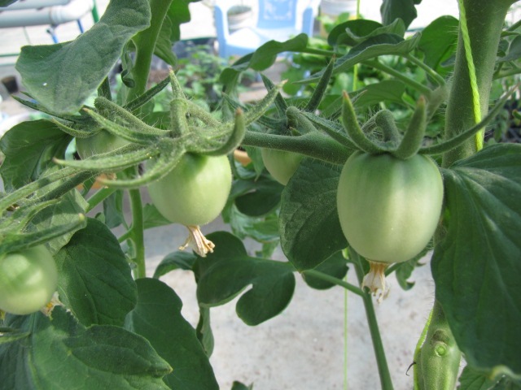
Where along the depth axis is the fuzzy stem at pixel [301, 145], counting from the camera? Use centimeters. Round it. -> I'd estimate 26 centimeters.
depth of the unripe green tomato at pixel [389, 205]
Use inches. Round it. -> That's 9 inches.
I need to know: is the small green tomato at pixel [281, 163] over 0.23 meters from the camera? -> Yep.
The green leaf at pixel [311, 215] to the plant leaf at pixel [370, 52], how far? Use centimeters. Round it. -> About 8 centimeters apart.
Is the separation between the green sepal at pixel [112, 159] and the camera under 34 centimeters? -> Yep.
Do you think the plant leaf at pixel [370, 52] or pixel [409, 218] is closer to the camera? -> Pixel [409, 218], it seems.
